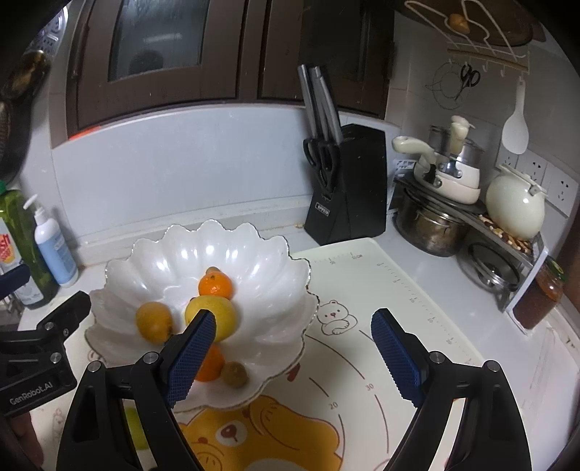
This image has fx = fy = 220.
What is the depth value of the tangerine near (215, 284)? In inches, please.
10.6 in from the camera.
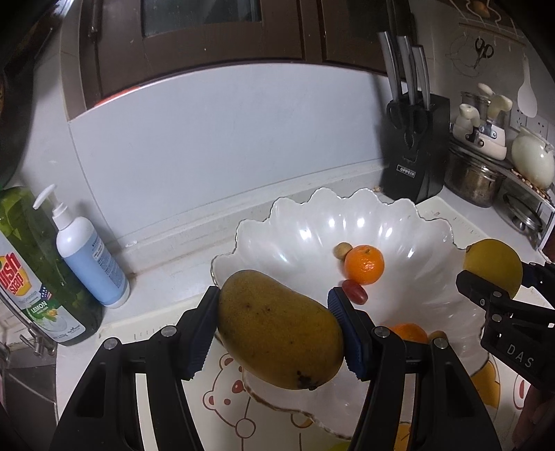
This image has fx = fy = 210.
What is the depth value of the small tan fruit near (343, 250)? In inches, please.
10.0 in from the camera.
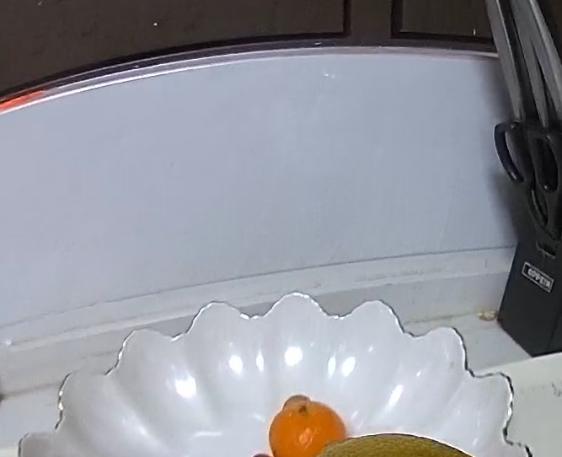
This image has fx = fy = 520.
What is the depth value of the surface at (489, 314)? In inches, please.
18.5 in from the camera.
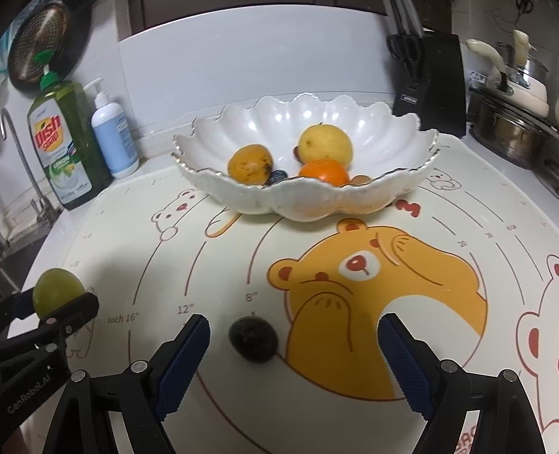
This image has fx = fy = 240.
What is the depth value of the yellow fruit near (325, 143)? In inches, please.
8.6 in from the camera.
